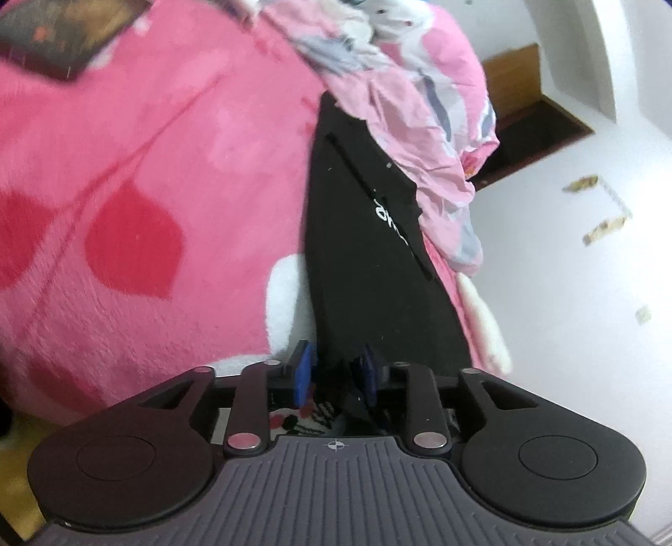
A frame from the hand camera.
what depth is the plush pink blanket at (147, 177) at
Estimated at 12.5 centimetres.
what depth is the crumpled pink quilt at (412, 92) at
Estimated at 71.4 centimetres.
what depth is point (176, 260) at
Estimated at 12.9 centimetres.
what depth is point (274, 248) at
Estimated at 19.3 centimetres.
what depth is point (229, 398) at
Estimated at 8.8 centimetres.
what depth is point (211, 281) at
Estimated at 14.2 centimetres.
